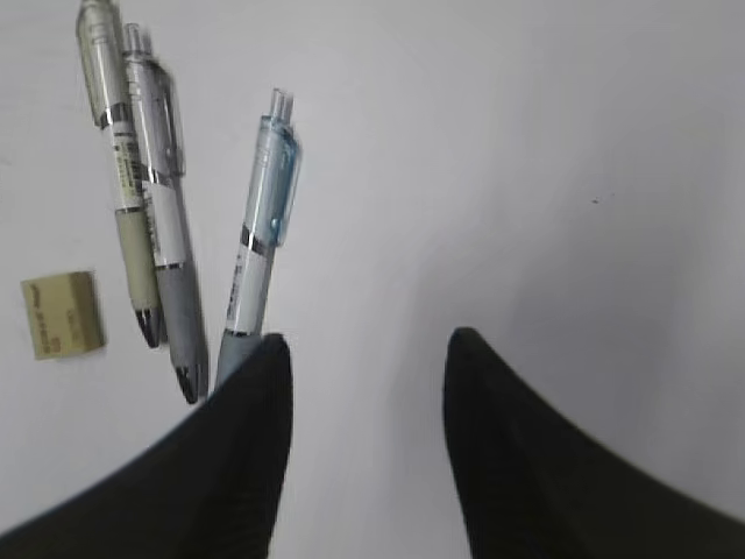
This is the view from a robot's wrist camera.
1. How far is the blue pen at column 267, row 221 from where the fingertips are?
Around 0.107 metres
